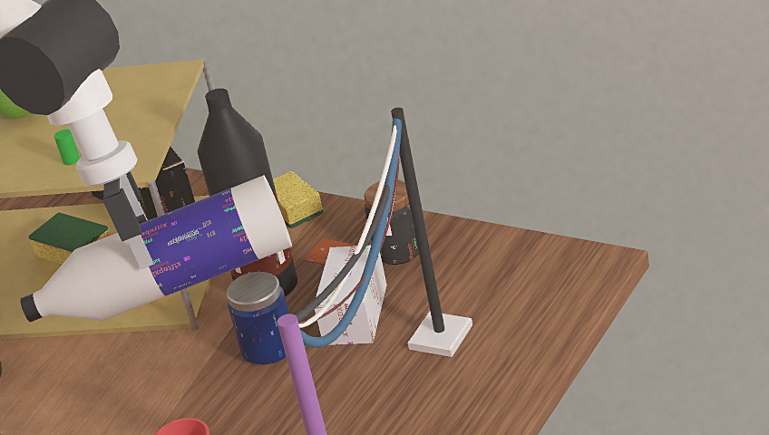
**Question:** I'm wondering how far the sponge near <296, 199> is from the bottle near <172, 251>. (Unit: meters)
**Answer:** 0.57 m

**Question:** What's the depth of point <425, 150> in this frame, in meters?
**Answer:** 3.71 m

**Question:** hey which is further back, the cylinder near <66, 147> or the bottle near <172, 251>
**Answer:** the cylinder

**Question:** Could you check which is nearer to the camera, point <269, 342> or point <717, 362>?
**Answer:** point <269, 342>

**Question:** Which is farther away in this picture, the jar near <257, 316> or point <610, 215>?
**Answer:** point <610, 215>

